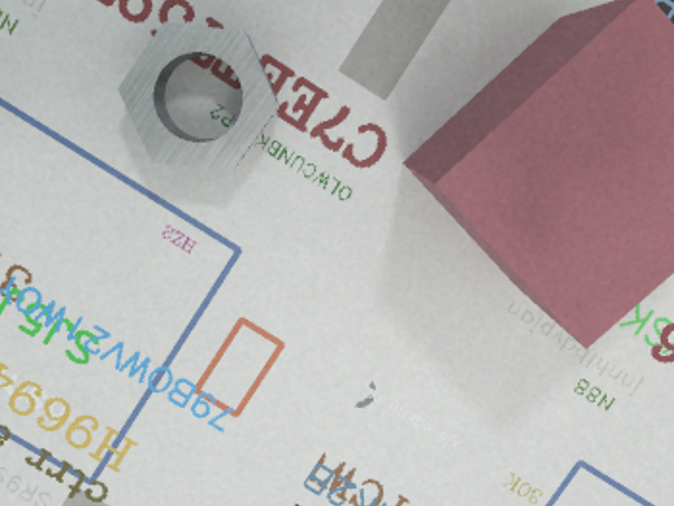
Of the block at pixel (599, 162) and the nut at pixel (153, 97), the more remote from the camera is the nut.
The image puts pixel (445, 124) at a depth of 22.1 cm.
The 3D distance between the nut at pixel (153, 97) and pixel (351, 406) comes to 9.5 cm.
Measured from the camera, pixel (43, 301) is 22.7 cm away.
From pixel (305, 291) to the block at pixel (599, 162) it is 8.7 cm.
